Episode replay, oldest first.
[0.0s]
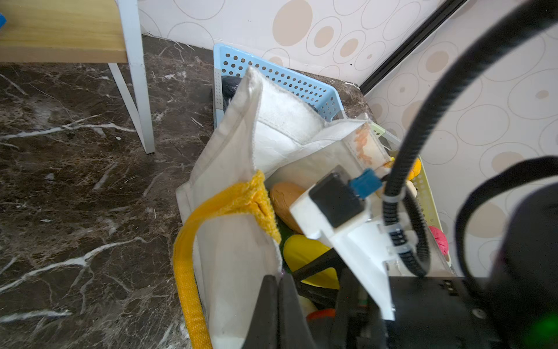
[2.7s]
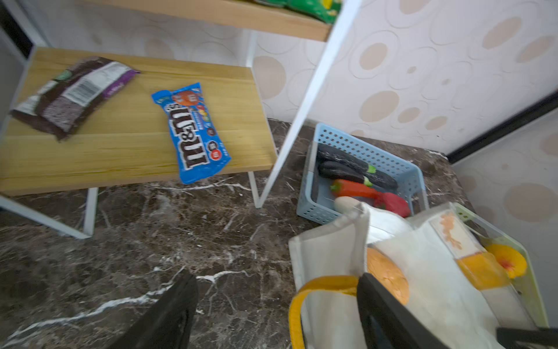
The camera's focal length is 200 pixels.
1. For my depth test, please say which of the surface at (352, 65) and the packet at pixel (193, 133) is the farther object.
the surface at (352, 65)
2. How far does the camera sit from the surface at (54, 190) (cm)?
19.5cm
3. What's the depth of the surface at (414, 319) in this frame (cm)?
6.7cm
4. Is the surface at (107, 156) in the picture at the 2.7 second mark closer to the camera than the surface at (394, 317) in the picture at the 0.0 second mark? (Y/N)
N
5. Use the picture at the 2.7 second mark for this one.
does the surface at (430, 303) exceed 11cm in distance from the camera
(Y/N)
Y
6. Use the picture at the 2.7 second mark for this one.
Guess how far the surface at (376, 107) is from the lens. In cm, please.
56.1cm
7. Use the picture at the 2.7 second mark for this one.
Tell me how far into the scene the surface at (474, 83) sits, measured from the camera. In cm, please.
50.4cm
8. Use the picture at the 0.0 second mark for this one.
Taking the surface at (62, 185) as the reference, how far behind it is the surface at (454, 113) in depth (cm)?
35.7cm
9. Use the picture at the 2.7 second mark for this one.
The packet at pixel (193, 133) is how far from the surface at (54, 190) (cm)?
14.3cm
